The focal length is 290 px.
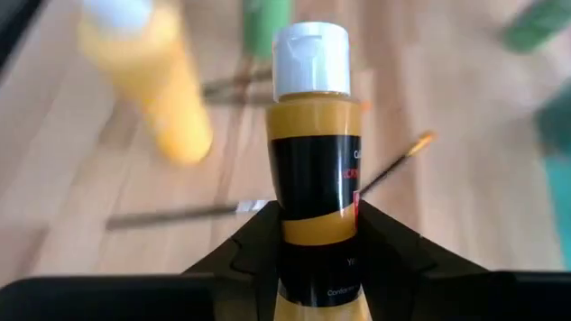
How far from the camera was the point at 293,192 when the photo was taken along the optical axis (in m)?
0.09

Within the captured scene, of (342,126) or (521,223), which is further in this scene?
(521,223)

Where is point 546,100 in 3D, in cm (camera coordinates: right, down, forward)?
(30.7, -7.1, 33.4)

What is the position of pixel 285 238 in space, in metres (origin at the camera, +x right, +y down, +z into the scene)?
(0.000, 0.025, 0.093)

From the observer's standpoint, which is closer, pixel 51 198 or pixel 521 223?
pixel 51 198

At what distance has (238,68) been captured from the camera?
309mm

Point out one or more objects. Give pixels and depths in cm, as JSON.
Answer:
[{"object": "small mustard-yellow paint bottle", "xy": [313, 160], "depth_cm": 8.9}]

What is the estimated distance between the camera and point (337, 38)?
94 mm

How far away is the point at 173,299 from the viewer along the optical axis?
0.116ft

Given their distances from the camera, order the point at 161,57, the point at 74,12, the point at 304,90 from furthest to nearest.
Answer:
the point at 74,12 → the point at 161,57 → the point at 304,90

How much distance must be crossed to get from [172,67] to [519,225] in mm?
326

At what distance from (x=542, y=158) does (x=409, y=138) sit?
14.8 cm

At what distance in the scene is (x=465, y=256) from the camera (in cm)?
25.5

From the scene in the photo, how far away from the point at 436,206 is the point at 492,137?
113 millimetres

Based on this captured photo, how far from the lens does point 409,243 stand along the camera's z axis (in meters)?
0.07

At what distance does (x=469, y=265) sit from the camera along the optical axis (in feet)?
0.20

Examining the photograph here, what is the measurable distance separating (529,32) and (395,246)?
413 millimetres

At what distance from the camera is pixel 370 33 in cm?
34.8
